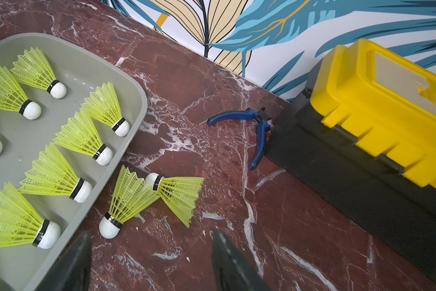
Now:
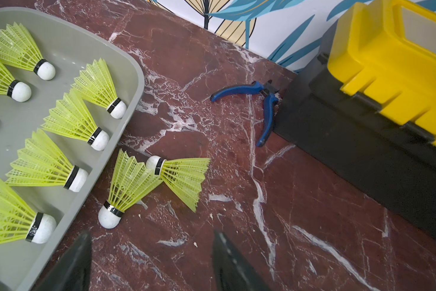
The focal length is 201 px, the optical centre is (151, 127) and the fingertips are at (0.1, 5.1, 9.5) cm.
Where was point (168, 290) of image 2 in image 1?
out of view
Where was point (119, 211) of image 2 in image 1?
[118, 222]
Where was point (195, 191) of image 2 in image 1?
[189, 208]
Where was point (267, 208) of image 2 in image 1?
[256, 228]
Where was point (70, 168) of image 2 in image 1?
[76, 180]
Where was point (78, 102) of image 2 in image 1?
[86, 120]
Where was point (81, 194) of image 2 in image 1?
[85, 205]
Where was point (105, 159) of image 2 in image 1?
[109, 174]
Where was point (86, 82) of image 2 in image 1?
[95, 102]
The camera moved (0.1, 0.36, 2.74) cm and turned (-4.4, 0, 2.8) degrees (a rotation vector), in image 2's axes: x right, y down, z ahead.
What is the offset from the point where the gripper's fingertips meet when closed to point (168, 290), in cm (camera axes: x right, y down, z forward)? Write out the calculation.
Match in image 1: out of view, so can't triangulate
Depth by eye: about 21.6 cm
Right of the camera: about 1.9 cm
Down from the camera: about 16.4 cm
From the fingertips = (right, down, depth) - fingertips = (1.9, 16.4, 21.6) - (0.1, 5.1, 9.5) = (1.8, 11.3, 12.1) cm
Would the fingertips close on that exact spot? no
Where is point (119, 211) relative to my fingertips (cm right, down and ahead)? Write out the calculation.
Match in image 1: (118, 222)
Lens distortion: small
Without the rotation = (118, 222) rotated by (4.4, 0, -2.8) degrees = (123, 205)
Disparity in y = 205 - 211 = -6 px, too small to triangulate
Depth by eye: about 22.3 cm
Right of the camera: about -3.5 cm
Down from the camera: about 8.7 cm
From the fingertips = (right, down, depth) - fingertips = (-3.5, 8.7, 22.3) - (0.1, 5.1, 9.5) = (-3.6, 3.6, 12.8) cm
Would the fingertips close on that exact spot? no
